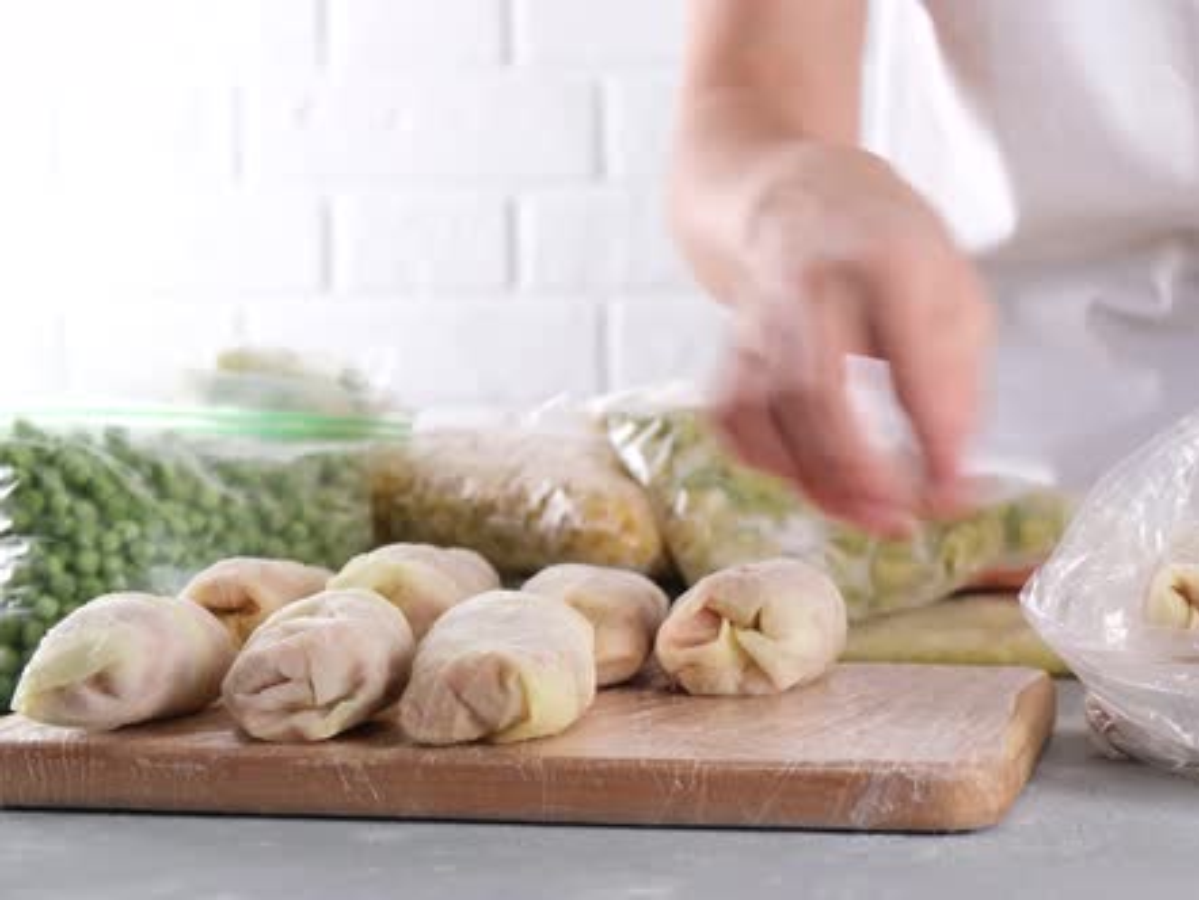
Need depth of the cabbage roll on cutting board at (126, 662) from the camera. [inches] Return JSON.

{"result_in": 49.9}

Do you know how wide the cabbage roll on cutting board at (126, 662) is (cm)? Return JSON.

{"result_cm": 5.3}

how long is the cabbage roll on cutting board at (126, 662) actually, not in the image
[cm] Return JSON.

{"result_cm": 9.0}

